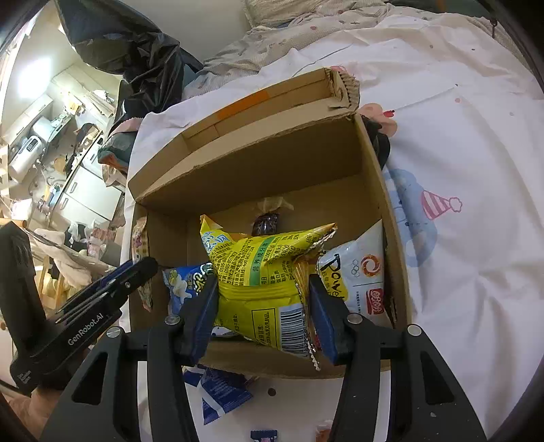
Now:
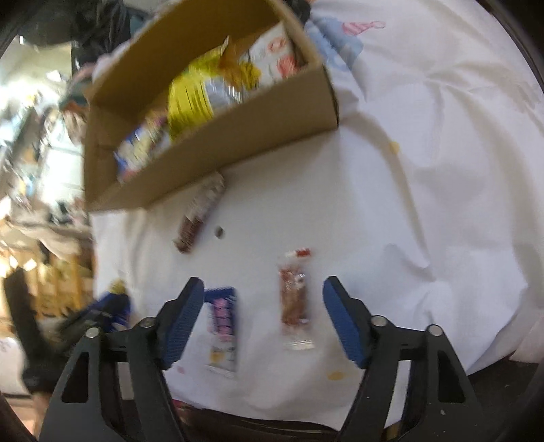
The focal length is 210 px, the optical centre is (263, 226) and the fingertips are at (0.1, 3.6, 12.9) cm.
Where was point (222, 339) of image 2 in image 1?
out of view
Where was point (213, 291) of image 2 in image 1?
[260, 431]
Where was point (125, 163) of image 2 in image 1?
[178, 299]
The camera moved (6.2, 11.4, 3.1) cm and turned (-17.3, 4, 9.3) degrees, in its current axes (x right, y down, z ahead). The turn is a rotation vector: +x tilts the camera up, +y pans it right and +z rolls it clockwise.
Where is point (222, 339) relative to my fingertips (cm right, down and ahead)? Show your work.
Same point in image 1: out of view, so can't triangulate
Depth by eye ≈ 16.1 cm
Right of the camera ≈ -3.6 cm
Down from the camera ≈ 9.8 cm
From the fingertips = (right, down, depth) - fingertips = (-3.6, 9.8, 16.1) - (0.1, 3.6, 12.9) = (-3.7, 6.2, 3.2) cm
Between the fingers? no
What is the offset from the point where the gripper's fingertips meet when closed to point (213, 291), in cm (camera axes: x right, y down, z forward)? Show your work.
Same point in image 1: (260, 431)
Lens distortion: too large to triangulate
Depth by eye ≈ 17.5 cm
Right of the camera ≈ -4.4 cm
Down from the camera ≈ 5.7 cm
From the fingertips = (right, down, depth) - fingertips = (-4.4, 5.7, 17.5) - (0.1, 3.6, 12.9) = (-4.5, 2.1, 4.6) cm
Between the fingers? no
